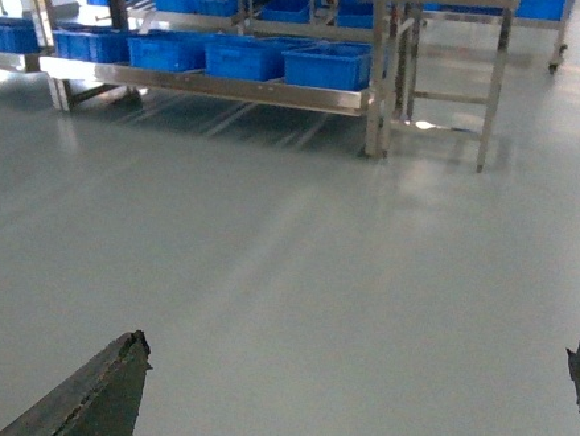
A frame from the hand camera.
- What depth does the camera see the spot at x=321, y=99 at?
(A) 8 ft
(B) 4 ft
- A
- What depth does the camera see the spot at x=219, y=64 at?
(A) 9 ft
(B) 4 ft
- A
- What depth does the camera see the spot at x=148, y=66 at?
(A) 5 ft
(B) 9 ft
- B
